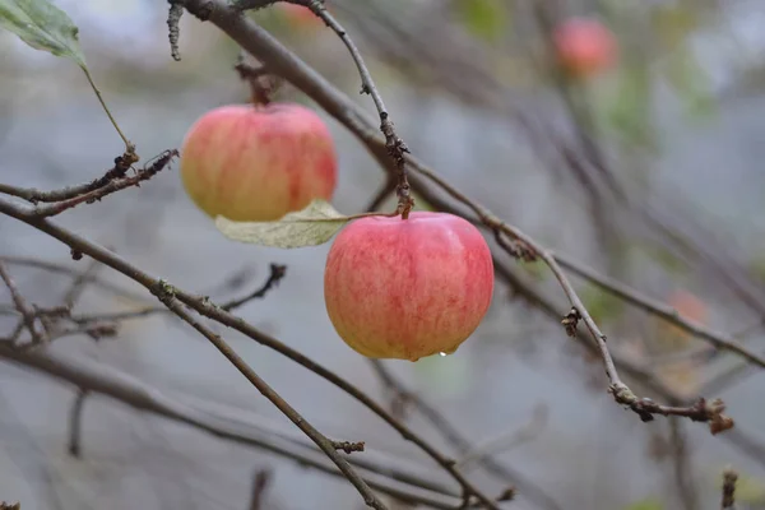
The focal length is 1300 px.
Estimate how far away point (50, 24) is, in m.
0.465
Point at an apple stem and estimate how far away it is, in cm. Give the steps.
Position in the image: (256, 80)
Edge pixels: (239, 55), (270, 101)
Apparent size = sqrt((270 - 239)**2 + (101 - 55)**2) = 55 px
Physical size ~ 2.4 cm
Distance from the camera = focal length * physical size / apparent size = 1300 * 2.4 / 55 = 56.7 cm
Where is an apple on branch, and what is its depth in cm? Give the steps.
Position in the image: (408, 284)
Edge pixels: (325, 300), (492, 268)
Apparent size = sqrt((492 - 325)**2 + (300 - 268)**2) = 170 px
Physical size ~ 6.0 cm
Distance from the camera = focal length * physical size / apparent size = 1300 * 6.0 / 170 = 45.9 cm
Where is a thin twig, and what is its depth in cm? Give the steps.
Position in the image: (106, 188)
Edge pixels: (31, 214), (177, 154)
Apparent size = sqrt((177 - 31)**2 + (214 - 154)**2) = 158 px
Physical size ~ 5.2 cm
Distance from the camera = focal length * physical size / apparent size = 1300 * 5.2 / 158 = 42.8 cm
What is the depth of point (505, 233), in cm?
52.3
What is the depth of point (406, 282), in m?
0.455
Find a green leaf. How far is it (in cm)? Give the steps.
Position in the image: (288, 227)
Edge pixels: (223, 233), (353, 217)
Apparent size = sqrt((353 - 223)**2 + (233 - 217)**2) = 131 px
Physical size ~ 4.7 cm
Distance from the camera = focal length * physical size / apparent size = 1300 * 4.7 / 131 = 46.6 cm
